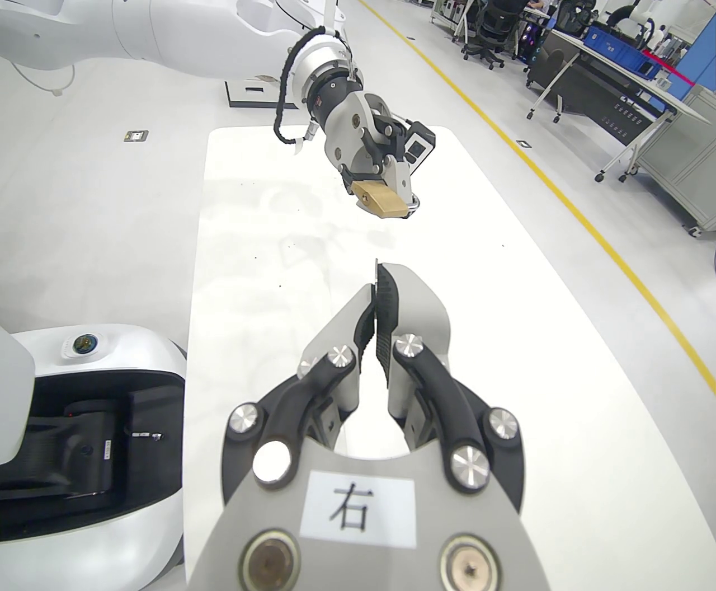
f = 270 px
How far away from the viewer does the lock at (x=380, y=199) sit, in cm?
about 22.5 centimetres
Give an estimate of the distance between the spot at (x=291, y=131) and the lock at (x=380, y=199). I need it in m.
about 0.524 metres
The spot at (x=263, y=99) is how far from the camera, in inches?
about 84.1 inches
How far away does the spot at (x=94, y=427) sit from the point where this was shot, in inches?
about 21.3 inches
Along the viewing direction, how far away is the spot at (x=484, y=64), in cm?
about 369.4 centimetres
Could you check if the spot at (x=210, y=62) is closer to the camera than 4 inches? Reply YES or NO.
NO
